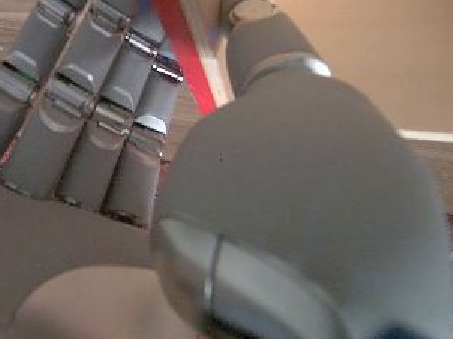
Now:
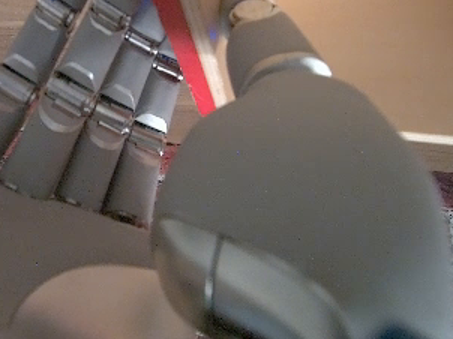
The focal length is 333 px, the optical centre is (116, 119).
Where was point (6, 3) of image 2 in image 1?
out of view
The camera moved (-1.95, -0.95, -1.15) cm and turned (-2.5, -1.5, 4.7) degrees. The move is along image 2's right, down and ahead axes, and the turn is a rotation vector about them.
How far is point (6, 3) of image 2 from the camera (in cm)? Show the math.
Same point in image 1: out of view, so can't triangulate
Depth: about 30.8 cm
